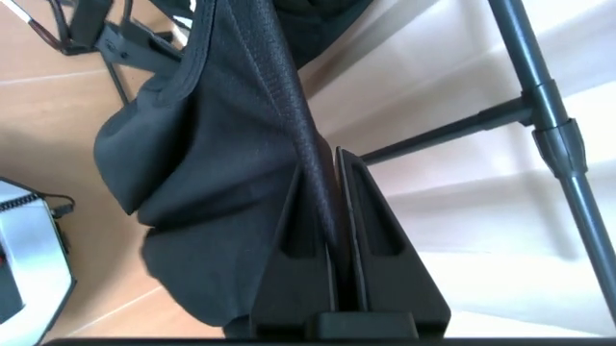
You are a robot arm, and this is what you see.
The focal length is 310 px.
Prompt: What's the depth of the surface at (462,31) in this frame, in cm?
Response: 43.6

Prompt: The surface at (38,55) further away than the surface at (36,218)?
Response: Yes.

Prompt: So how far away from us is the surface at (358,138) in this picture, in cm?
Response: 69.6

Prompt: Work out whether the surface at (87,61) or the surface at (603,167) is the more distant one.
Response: surface at (87,61)

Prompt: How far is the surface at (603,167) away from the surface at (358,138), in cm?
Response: 41.0

